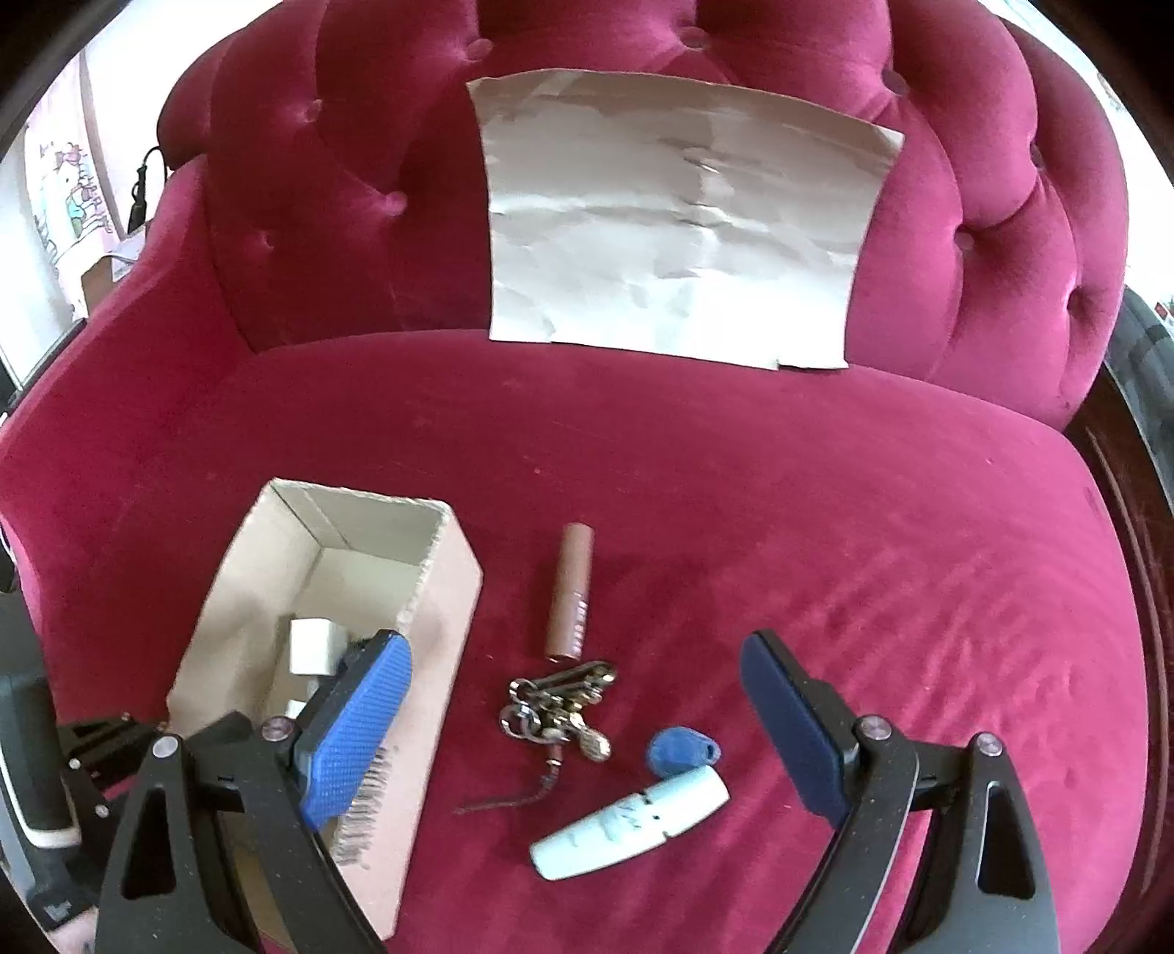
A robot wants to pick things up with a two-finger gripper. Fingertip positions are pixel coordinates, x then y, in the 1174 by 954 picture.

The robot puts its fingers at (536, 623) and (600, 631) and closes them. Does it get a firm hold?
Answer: Yes

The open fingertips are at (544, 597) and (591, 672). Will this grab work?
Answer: No

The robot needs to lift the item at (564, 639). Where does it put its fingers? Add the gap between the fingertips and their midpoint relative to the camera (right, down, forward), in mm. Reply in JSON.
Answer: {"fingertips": [[535, 592], [608, 597]], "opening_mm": 38, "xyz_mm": [-5, 44, 231]}

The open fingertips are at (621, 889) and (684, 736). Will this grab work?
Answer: Yes

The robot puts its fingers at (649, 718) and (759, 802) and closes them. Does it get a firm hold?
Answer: No

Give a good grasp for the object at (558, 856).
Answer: [[601, 780], [671, 859]]

